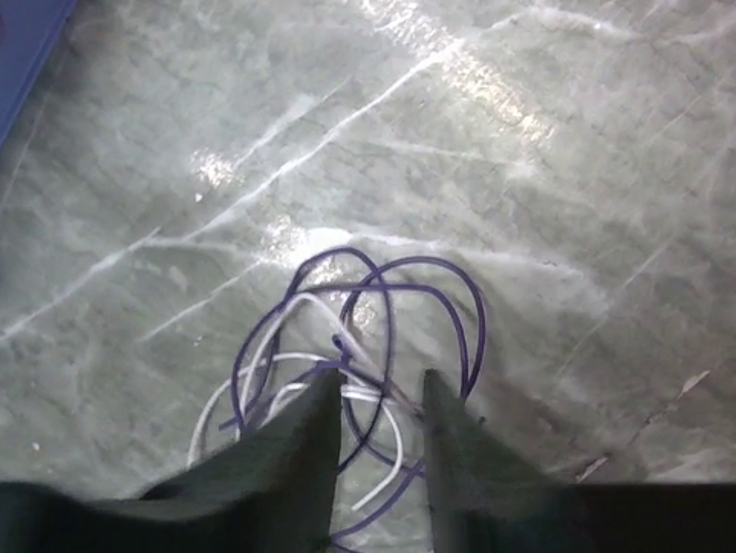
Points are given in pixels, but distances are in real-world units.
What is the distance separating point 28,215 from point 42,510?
8.85 inches

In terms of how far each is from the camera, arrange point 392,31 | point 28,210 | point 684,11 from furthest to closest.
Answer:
point 28,210 > point 392,31 > point 684,11

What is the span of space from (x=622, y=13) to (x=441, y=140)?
61 millimetres

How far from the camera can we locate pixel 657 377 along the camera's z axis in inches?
6.94

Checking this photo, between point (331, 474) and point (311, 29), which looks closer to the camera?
point (331, 474)

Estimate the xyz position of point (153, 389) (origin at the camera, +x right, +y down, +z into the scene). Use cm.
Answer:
(-7.9, 4.2, 22.5)

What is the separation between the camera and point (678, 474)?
0.18 metres

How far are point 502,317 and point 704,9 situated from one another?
10.2 cm

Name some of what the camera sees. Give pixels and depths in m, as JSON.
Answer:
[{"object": "grey marbled table", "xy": [591, 175], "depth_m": 0.174}]

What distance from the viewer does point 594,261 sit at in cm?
17.7

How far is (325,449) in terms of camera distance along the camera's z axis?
116mm

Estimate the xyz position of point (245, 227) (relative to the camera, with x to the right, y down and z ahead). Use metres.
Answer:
(-0.041, -0.016, 0.206)

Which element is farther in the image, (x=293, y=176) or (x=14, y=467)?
(x=14, y=467)

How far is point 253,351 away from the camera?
0.21m

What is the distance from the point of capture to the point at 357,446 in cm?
20.6

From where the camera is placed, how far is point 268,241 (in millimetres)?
205

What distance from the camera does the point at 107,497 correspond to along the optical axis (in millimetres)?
238
